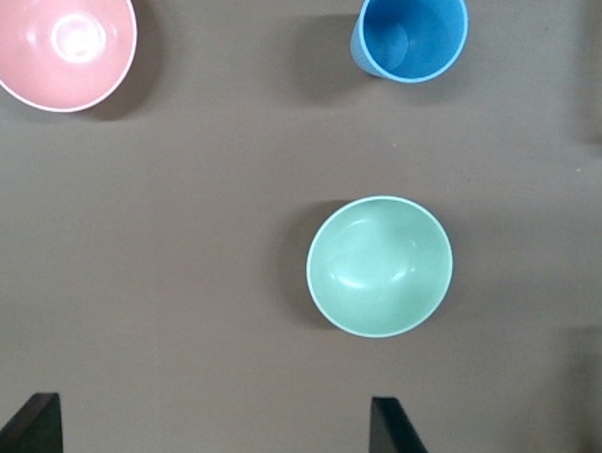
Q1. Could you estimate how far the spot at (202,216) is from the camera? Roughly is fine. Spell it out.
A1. Twenty-one inches.

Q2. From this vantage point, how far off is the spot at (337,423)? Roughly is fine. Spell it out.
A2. Twenty-three inches.

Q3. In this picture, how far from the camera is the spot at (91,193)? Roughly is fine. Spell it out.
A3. Twenty inches.

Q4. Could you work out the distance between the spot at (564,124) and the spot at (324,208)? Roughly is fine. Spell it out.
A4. Ten inches.

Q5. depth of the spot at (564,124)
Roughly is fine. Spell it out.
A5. Twenty-one inches.

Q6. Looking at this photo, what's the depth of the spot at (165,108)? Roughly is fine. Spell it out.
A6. Twenty inches.

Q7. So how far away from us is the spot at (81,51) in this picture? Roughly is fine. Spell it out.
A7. Nineteen inches.

